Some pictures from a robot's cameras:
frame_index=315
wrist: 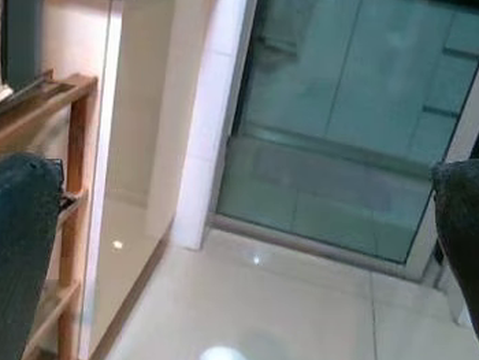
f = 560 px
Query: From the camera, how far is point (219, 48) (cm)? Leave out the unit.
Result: 120.9
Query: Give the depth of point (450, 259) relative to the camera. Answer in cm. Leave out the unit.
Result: 10.2
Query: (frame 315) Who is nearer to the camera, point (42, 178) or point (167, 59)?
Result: point (42, 178)
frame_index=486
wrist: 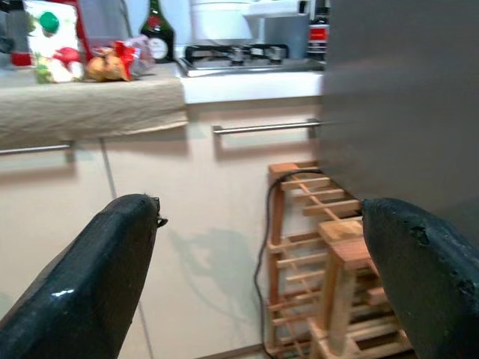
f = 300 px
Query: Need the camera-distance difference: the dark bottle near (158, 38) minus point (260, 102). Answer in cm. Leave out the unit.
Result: 31.4
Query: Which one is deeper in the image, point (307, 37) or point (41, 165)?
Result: point (307, 37)
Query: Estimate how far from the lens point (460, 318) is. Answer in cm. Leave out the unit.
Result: 6.1
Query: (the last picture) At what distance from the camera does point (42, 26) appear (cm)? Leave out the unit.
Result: 46.2
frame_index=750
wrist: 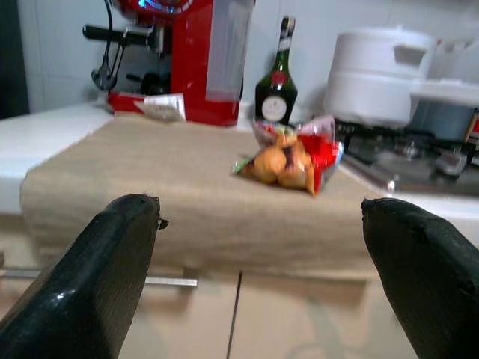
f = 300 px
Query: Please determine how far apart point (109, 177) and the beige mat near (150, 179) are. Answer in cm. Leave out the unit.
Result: 3.3
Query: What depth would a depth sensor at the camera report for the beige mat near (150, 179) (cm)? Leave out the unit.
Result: 26.2
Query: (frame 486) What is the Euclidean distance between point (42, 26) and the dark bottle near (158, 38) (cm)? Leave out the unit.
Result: 42.1
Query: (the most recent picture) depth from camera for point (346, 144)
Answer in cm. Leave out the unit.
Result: 48.5
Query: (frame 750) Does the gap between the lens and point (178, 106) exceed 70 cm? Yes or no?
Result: No.
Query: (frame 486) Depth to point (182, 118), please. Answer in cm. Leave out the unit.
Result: 49.8
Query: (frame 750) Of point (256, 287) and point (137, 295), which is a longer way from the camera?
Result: point (256, 287)
